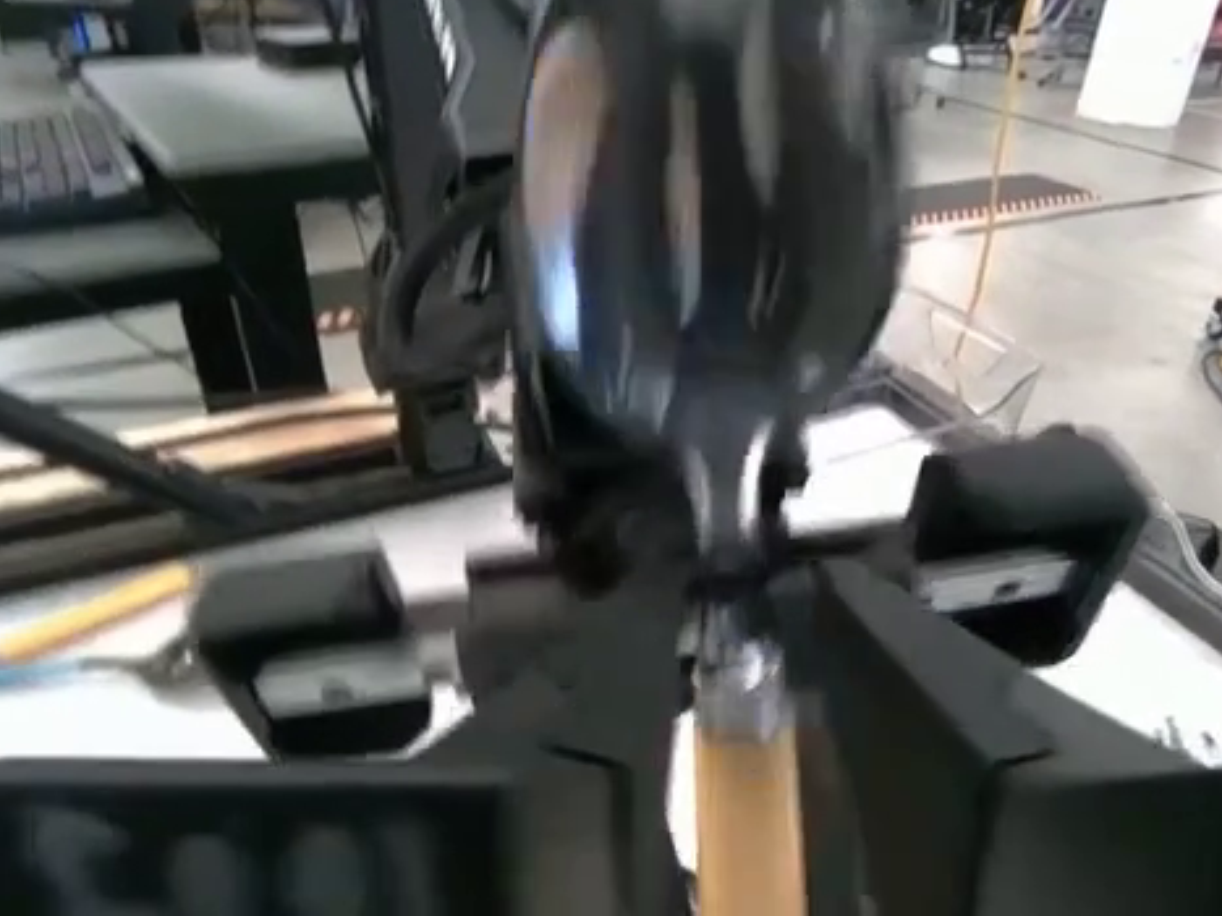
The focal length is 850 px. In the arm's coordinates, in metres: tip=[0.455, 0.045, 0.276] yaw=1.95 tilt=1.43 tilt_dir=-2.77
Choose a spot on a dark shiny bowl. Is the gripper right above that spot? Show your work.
Dark shiny bowl: at (699, 236)
Spot straight below the gripper: (746, 656)
Offset right in the image ≈ -0.007 m
Offset up in the image ≈ 0.016 m
Image right, in the arm's axes = (cos(yaw), sin(yaw)) = (cos(1.95), sin(1.95)) = (-0.370, 0.929)
Image up, in the arm's axes = (-sin(yaw), cos(yaw)) = (-0.929, -0.370)
Move = offset right * image right + offset up * image up = -0.007 * (-0.370, 0.929) + 0.016 * (-0.929, -0.370) = (-0.012, -0.012) m
New position = tip + move = (0.455, 0.045) + (-0.012, -0.012) = (0.443, 0.033) m
Distance to move = sqrt((-0.012)^2 + (-0.012)^2) = 0.017 m
Lined up (within 0.02 m)? 0.017 < 0.02, so yes
